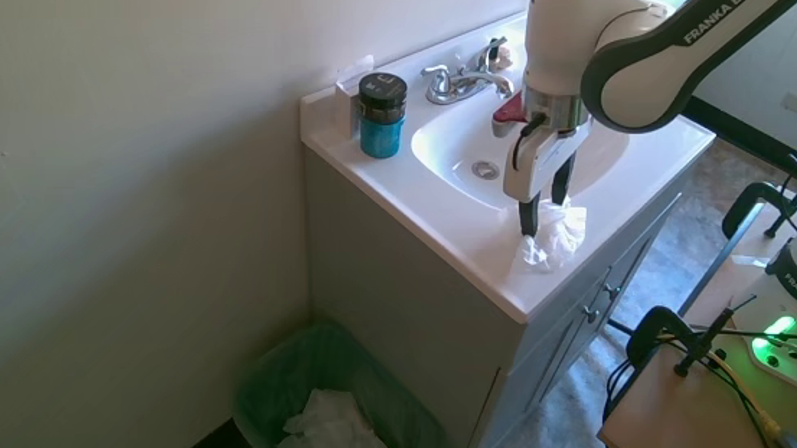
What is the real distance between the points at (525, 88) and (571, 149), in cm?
12.7
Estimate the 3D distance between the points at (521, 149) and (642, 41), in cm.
18.5
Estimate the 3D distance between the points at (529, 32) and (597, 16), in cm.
7.5
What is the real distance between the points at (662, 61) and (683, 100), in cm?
4.6
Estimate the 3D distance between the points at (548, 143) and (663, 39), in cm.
19.9
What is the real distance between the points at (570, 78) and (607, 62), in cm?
10.4
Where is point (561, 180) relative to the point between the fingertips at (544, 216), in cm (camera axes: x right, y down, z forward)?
2.5, -5.2, 0.0
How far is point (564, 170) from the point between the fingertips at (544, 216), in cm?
7.2
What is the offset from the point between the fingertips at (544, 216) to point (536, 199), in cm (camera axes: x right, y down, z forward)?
-2.4, -2.8, -8.5
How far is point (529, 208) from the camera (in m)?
0.74
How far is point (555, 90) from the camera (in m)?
0.65
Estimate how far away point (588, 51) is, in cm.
62.1
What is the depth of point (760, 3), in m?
0.48
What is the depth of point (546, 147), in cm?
67.6
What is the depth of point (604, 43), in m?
0.57
